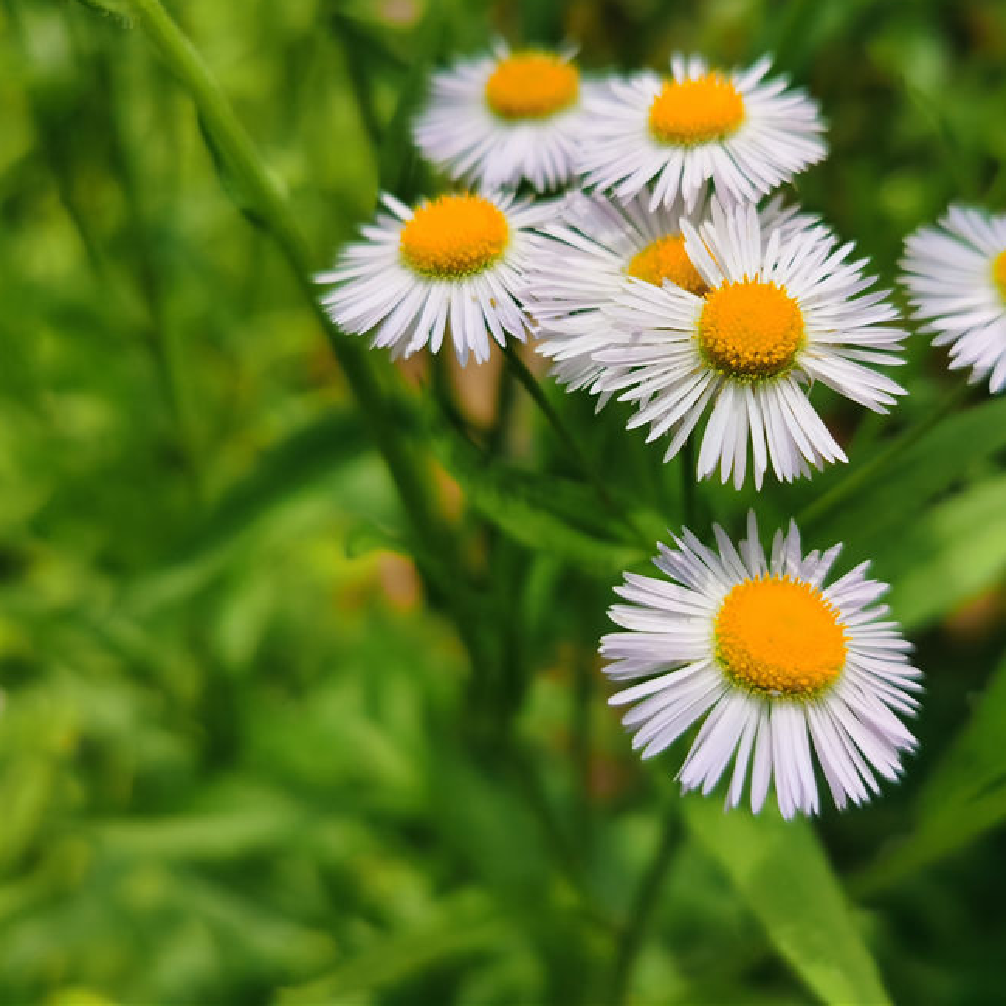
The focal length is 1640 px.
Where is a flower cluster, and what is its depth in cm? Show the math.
Pixel: (729, 368)
Edges: (499, 45), (915, 709)
Span in pixels = sqrt((915 - 499)^2 + (709 - 45)^2) = 784 px
Real span ≈ 4.9 cm
Distance = focal length * real span / span in pixels = 1640 * 4.9 / 784 = 10.3 cm
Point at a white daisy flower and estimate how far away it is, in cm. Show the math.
Pixel: (764, 668)
Edges: (616, 591), (910, 749)
Span in pixels = sqrt((910 - 616)^2 + (749 - 591)^2) = 334 px
Real span ≈ 1.9 cm
Distance = focal length * real span / span in pixels = 1640 * 1.9 / 334 = 9.3 cm
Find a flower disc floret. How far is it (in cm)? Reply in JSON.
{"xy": [780, 637], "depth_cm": 9.3}
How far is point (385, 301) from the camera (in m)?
0.10
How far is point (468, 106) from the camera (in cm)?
12.0
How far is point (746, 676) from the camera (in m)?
0.09
